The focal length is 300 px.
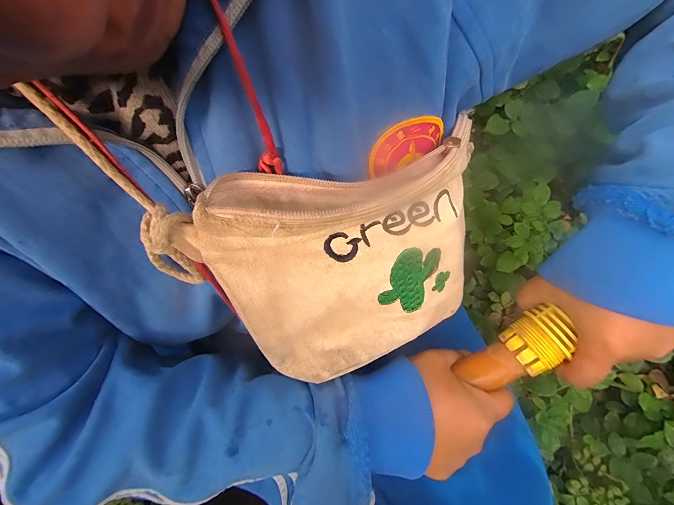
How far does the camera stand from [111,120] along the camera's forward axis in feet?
0.46

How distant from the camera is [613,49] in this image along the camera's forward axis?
0.44 m

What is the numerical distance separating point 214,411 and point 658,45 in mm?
333

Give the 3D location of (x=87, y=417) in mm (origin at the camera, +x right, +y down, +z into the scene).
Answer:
(-142, 94, 168)

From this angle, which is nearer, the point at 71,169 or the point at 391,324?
the point at 71,169

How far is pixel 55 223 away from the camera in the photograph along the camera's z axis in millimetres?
139

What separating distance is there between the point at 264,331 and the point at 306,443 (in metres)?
0.08

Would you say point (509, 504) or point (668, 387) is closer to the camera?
point (509, 504)

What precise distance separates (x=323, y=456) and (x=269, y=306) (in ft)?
0.33

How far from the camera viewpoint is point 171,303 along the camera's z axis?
0.20 metres

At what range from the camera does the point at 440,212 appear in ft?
0.61

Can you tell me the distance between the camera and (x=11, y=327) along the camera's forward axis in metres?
0.15

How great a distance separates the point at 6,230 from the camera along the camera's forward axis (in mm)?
131

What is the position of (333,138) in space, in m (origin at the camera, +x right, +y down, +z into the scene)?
(-0.002, -0.061, 0.158)

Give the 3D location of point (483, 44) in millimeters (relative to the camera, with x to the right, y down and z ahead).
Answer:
(75, -107, 152)

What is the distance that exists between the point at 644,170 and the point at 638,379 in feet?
1.35

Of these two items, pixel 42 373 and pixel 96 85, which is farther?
pixel 42 373

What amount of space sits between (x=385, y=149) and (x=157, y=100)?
117 millimetres

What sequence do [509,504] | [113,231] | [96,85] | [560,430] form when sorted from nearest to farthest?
[96,85] → [113,231] → [509,504] → [560,430]

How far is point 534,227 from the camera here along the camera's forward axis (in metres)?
0.38

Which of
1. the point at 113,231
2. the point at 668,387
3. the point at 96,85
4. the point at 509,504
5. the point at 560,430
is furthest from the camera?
the point at 668,387

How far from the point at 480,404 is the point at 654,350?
10.7 cm

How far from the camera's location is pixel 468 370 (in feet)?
0.76
